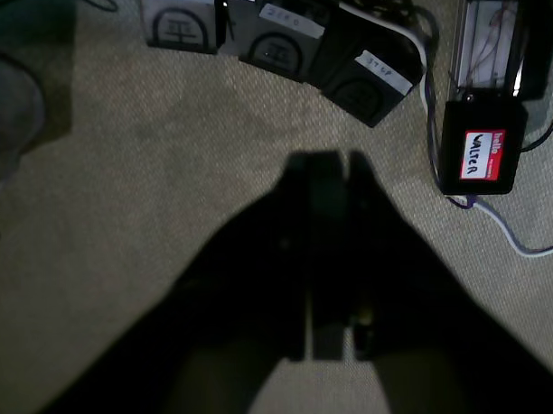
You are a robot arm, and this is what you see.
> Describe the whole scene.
Several dark boxes with labels sit along the top of a greyish-brown woven surface, with cables around them. Another black box with a red and white name sticker is at the right. A large blurry black shape, probably the gripper, covers the lower middle of the view.
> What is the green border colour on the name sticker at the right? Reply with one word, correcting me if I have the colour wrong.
Red
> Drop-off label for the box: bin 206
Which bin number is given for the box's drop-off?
Bin 206
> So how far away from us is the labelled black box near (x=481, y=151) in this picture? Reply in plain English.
Around 61.9 cm.
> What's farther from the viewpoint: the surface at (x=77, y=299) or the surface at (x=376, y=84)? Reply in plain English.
It would be the surface at (x=77, y=299).
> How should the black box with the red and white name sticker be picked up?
Gently, without tugging its cables
